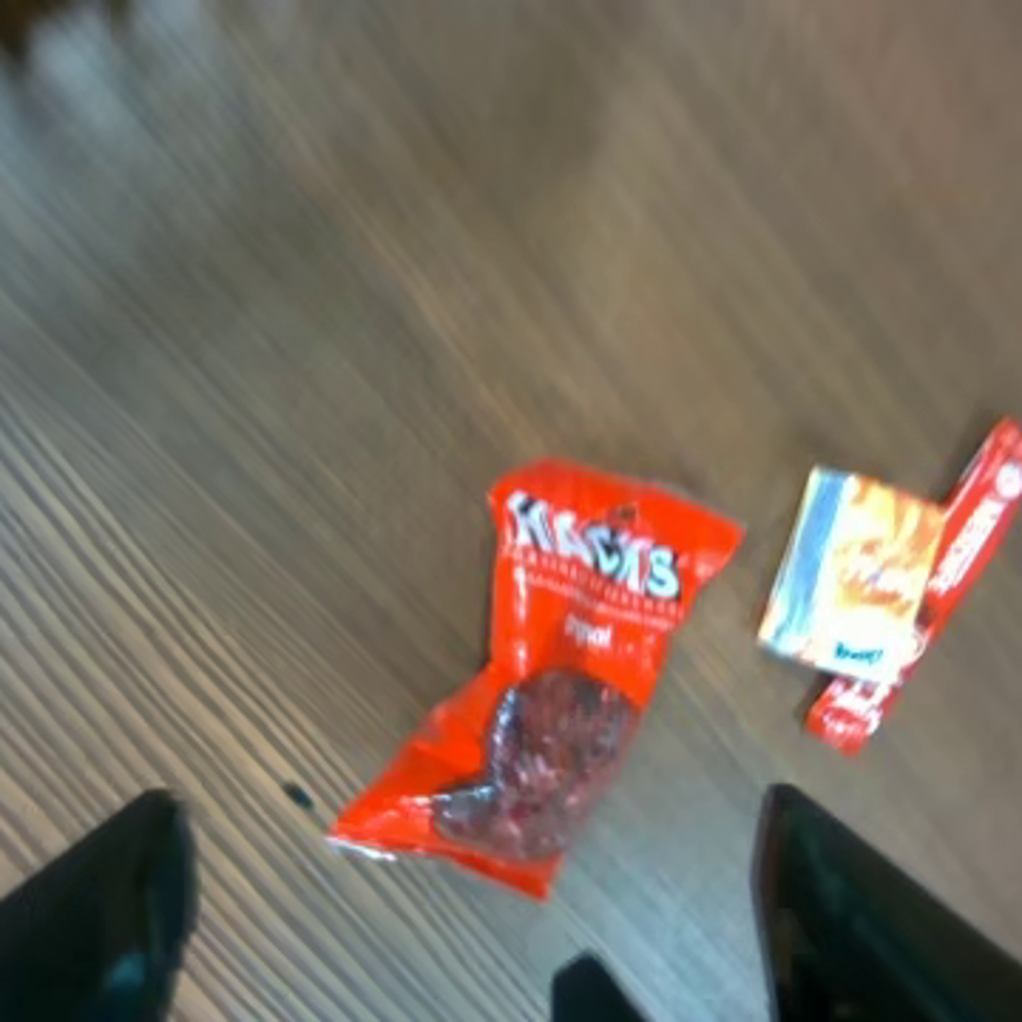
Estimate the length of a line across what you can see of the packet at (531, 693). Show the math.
Actual size ≈ 14.1 cm
Opposite edges: (455, 858), (631, 479)
Size in the image = √((631 - 455)² + (858 - 479)²) = 418 px
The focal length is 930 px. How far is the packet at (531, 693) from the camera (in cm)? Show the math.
Depth = focal length · actual size / size in the image = 930 · 14.1 / 418 = 31.4 cm
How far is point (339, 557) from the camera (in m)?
0.333
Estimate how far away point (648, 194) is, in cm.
34.8
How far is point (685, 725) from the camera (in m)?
0.375
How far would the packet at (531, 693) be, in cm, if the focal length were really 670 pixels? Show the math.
Depth = focal length · actual size / size in the image = 670 · 14.1 / 418 = 22.6 cm
